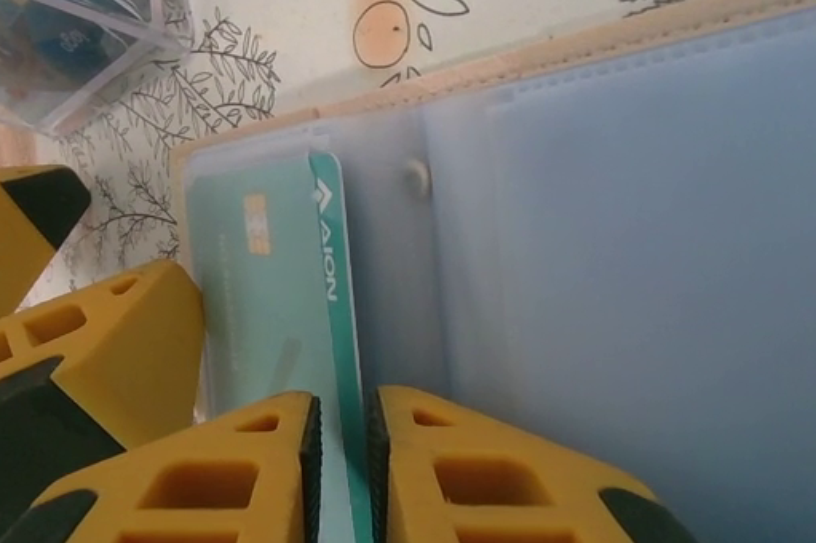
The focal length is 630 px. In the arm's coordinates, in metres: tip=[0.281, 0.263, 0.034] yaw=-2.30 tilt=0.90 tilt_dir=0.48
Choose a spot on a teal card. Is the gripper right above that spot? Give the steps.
Teal card: at (328, 272)
Where the gripper would land: (367, 409)
Offset right in the image ≈ -0.011 m
Offset up in the image ≈ 0.020 m
Image right, in the arm's axes = (cos(yaw), sin(yaw)) = (cos(-2.30), sin(-2.30)) = (-0.666, -0.746)
Image up, in the arm's axes = (-sin(yaw), cos(yaw)) = (0.746, -0.666)
Move = offset right × image right + offset up × image up = -0.011 × (-0.666, -0.746) + 0.020 × (0.746, -0.666) = (0.022, -0.005) m
New position = tip + move = (0.281, 0.263) + (0.022, -0.005) = (0.303, 0.258) m
Length of the move = √(0.022² + (-0.005)²) = 0.023 m
Lined up (within 0.02 m)? 0.023 ≥ 0.02, so no
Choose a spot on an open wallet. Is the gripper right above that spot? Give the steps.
Open wallet: at (628, 208)
Where the gripper would land: (367, 409)
Offset right in the image ≈ 0.032 m
Offset up in the image ≈ 0.036 m
Image right, in the arm's axes = (cos(yaw), sin(yaw)) = (cos(-2.30), sin(-2.30)) = (-0.666, -0.746)
Image up, in the arm's axes = (-sin(yaw), cos(yaw)) = (0.746, -0.666)
Move = offset right × image right + offset up × image up = 0.032 × (-0.666, -0.746) + 0.036 × (0.746, -0.666) = (0.006, -0.048) m
New position = tip + move = (0.281, 0.263) + (0.006, -0.048) = (0.287, 0.215) m
Length of the move = √(0.006² + (-0.048)²) = 0.048 m
Lined up (within 0.02 m)? 0.048 ≥ 0.02, so no
